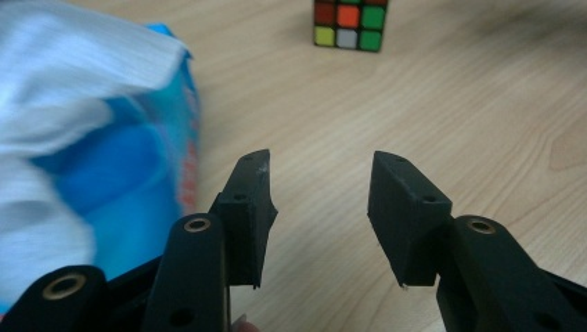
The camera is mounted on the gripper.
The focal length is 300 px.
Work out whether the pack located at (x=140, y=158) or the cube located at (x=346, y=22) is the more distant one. the cube
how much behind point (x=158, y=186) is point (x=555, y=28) roughly 134 mm
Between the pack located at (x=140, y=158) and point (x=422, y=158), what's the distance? roughly 151 mm
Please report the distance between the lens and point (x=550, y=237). roughly 146 mm
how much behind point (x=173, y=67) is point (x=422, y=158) roughly 29 mm
